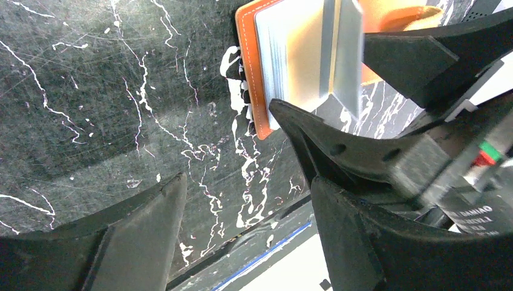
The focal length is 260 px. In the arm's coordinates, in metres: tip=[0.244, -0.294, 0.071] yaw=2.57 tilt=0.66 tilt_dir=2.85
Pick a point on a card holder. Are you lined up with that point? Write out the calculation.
Card holder: pixel (290, 55)
Spot straight below the gripper: (200, 130)
Error right in the image ≈ 0.071 m
Error up in the image ≈ 0.042 m
Image right, in the arm's axes = (cos(yaw), sin(yaw)) = (cos(2.57), sin(2.57)) = (-0.841, 0.541)
Image up, in the arm's axes = (-sin(yaw), cos(yaw)) = (-0.541, -0.841)
Move = error right · image right + error up · image up = 0.071 · (-0.841, 0.541) + 0.042 · (-0.541, -0.841) = (-0.082, 0.003) m
Goal = tip + move = (0.244, -0.294) + (-0.082, 0.003) = (0.162, -0.291) m
Length of the move = √((-0.082)² + 0.003²) = 0.082 m
Lined up (within 0.02 m)? 0.082 ≥ 0.02, so no
